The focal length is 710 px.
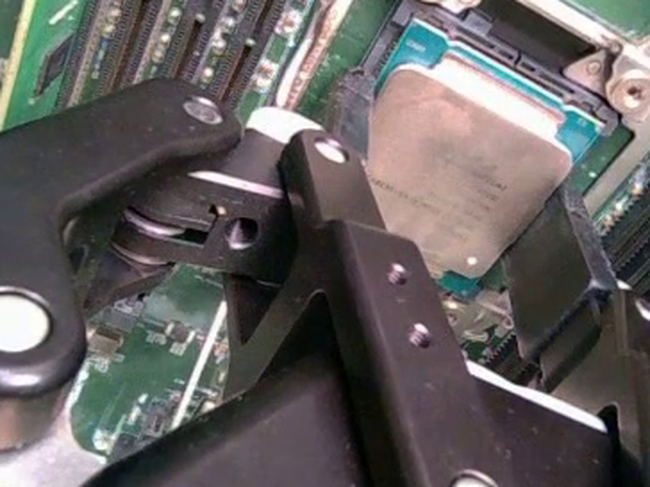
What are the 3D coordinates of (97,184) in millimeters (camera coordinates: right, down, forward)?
(-25, -7, 82)

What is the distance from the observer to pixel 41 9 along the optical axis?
111mm

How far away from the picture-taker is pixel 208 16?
0.135 metres

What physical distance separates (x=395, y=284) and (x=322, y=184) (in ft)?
0.078

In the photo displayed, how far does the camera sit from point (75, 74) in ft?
0.469

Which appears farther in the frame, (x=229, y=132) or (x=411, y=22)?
(x=411, y=22)

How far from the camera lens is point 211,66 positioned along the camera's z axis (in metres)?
0.142

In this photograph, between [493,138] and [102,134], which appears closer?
[102,134]

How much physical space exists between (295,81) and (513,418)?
0.086 m

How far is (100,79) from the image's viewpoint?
0.144 metres

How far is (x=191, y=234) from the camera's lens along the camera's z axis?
109 millimetres

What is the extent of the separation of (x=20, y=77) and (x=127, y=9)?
2.7 cm

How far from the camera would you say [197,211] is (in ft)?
0.344

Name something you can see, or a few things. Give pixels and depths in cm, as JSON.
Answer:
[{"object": "black square socket", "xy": [483, 20], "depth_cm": 13.2}]

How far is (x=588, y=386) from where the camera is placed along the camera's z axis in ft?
0.348

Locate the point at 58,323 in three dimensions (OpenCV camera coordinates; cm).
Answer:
(-2.3, 0.7, 6.4)

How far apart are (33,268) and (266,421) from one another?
25mm

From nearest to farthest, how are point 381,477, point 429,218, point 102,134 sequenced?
1. point 381,477
2. point 102,134
3. point 429,218
